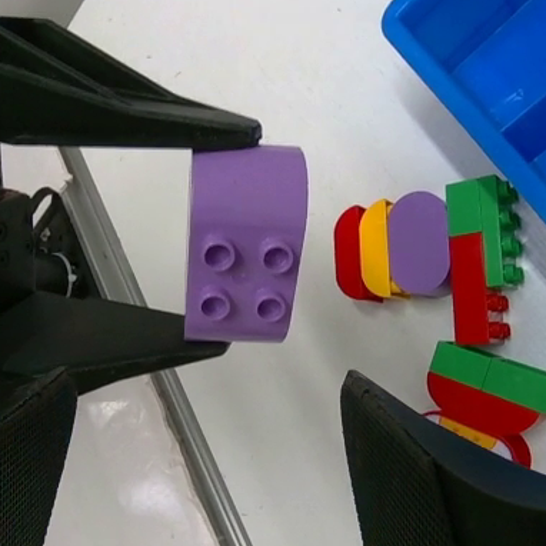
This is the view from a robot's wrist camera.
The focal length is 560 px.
1. What's the purple lego @ (247, 220)'s width? [centimetres] Say it as you would aloud.
Three centimetres
2. How broad is the green brick @ (460, 363)? [centimetres] Say it as you would aloud.
Two centimetres
3. Okay, and how long is the purple lego @ (247, 220)? [centimetres] Say it as you would aloud.
Six centimetres
4. Which would the camera see as farther away: the green brick @ (460, 363) or the purple lego @ (247, 220)?
The green brick
